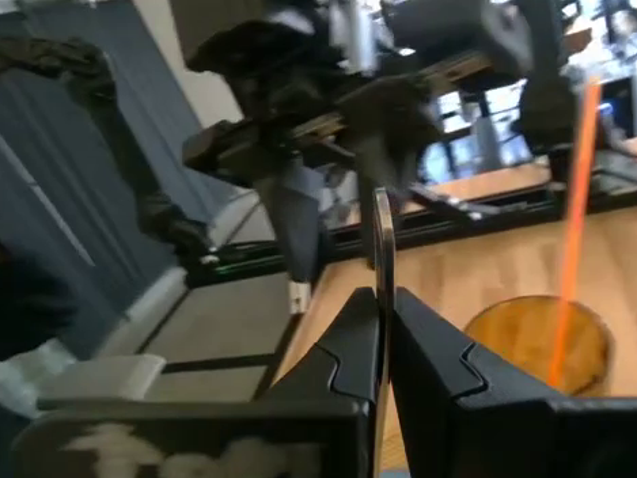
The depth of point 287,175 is 0.236 meters.
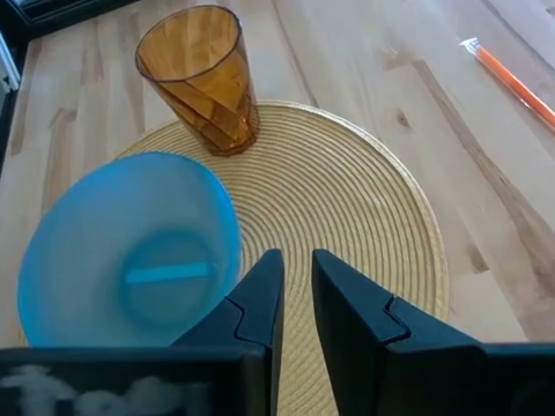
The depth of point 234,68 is 0.287 meters.
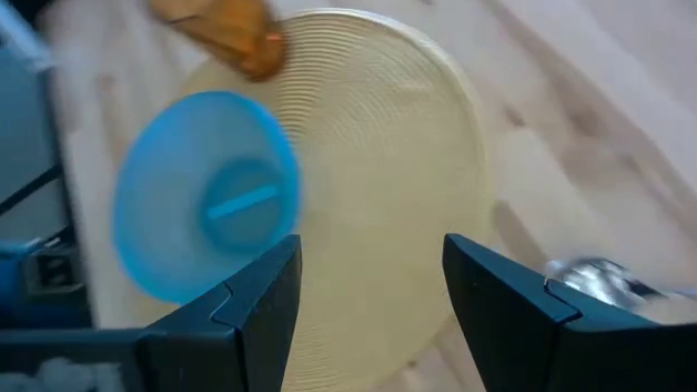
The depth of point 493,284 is 0.079 meters.
